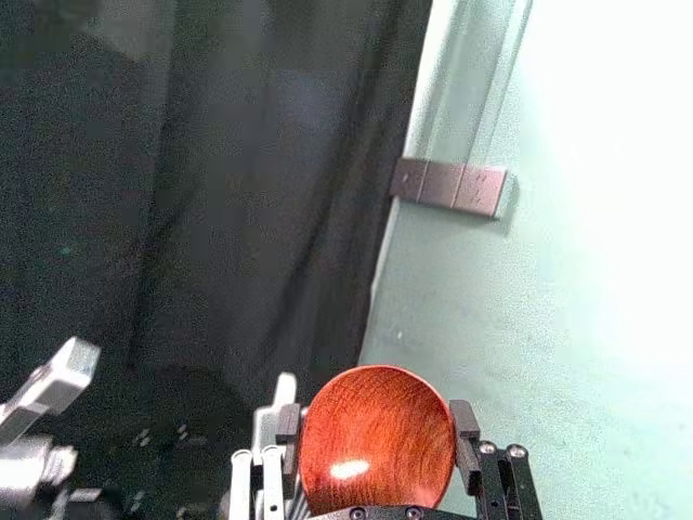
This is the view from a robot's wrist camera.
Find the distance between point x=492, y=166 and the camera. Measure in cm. 82.5
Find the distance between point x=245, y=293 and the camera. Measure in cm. 91.5
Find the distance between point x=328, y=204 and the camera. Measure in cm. 93.8
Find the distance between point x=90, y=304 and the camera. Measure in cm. 75.8
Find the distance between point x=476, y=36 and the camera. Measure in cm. 85.6
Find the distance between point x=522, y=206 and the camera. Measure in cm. 77.8
